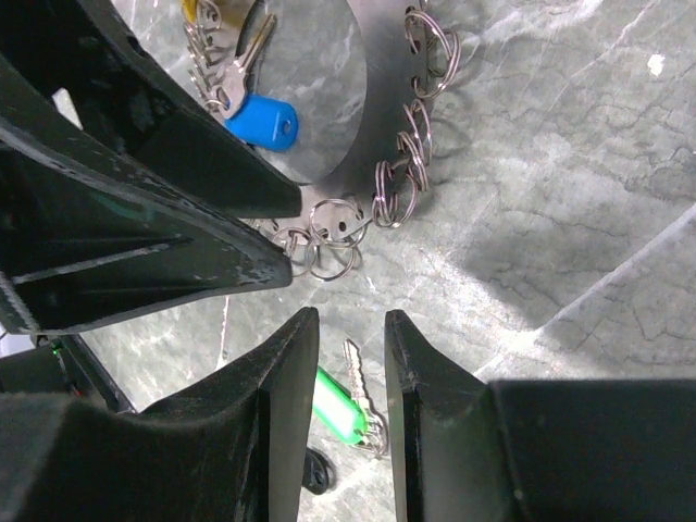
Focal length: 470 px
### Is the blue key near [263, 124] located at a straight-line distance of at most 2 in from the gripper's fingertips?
No.

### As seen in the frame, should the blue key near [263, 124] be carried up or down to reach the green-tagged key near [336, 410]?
down

